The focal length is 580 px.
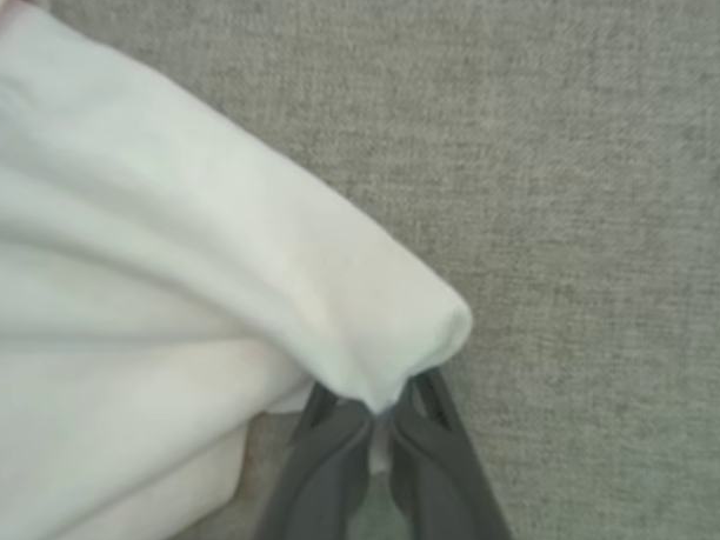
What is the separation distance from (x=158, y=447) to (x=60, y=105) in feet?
0.183

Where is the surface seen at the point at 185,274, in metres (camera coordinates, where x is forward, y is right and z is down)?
(0.088, -0.027, 0.001)

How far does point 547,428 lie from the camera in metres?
0.091

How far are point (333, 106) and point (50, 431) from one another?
0.069 meters

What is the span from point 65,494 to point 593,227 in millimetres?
93

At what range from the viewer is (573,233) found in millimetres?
95

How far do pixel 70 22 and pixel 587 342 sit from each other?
10.4cm

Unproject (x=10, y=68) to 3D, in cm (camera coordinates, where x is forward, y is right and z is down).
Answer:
(9.2, -5.6, -3.2)

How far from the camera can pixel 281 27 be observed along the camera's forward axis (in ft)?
0.330

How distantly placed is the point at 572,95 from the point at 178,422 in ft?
0.274

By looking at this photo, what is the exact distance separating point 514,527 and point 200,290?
0.061 meters

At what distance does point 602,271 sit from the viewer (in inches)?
3.70

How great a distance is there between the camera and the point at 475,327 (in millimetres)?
93

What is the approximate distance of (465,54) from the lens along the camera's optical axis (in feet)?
0.328

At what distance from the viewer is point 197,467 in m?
0.090

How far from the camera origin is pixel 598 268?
94mm

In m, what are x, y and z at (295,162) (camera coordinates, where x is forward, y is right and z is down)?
(0.097, -0.011, -0.018)

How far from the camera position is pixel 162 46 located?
0.100 m
